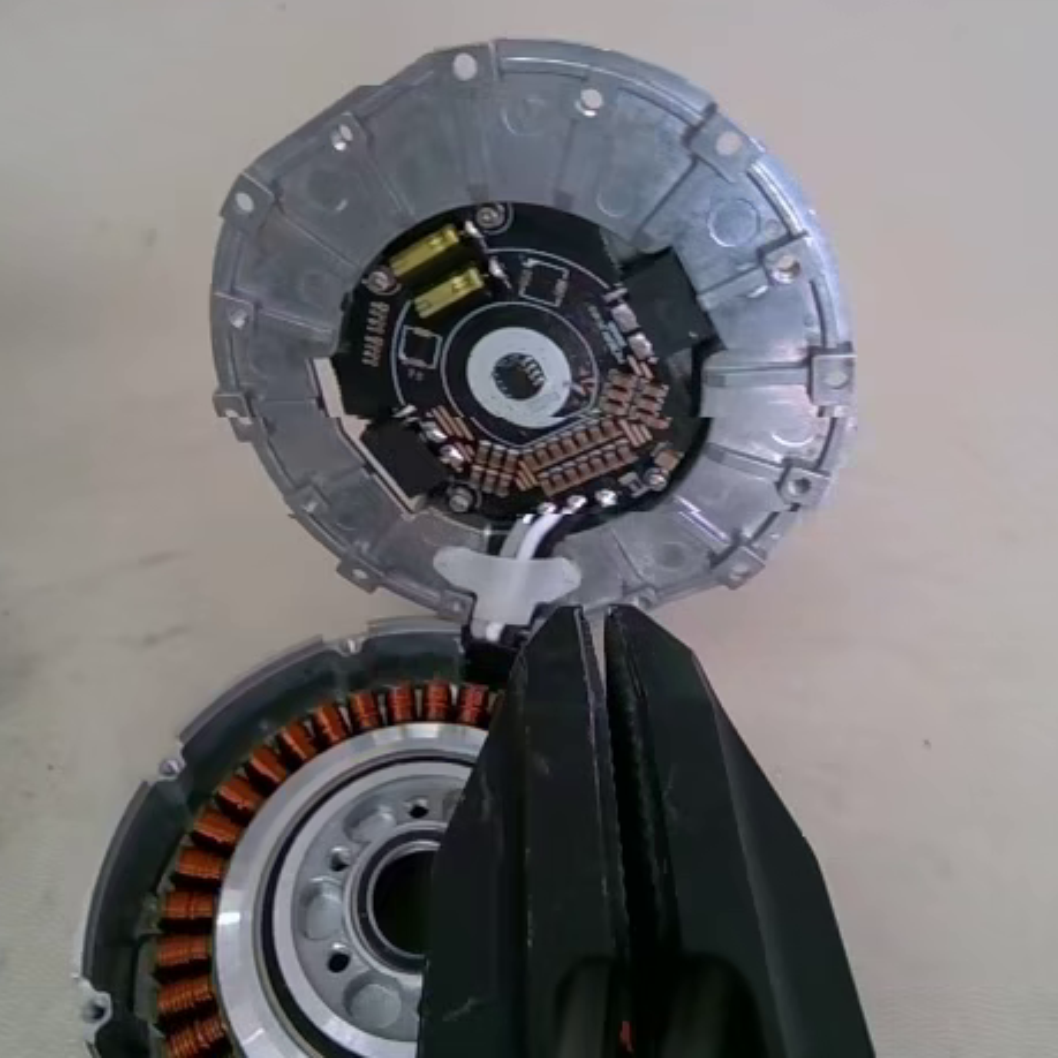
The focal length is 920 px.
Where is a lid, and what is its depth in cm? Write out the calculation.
Location: (535, 360)
Edges: (218, 393), (833, 272)
Span in the image = sqrt((833 - 218)**2 + (393 - 272)**2) = 627 px
Real span ~ 8.9 cm
Depth = focal length * real span / span in the image = 920 * 8.9 / 627 = 13.1 cm
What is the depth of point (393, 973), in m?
0.13
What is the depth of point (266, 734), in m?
0.15
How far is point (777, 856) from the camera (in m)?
0.07
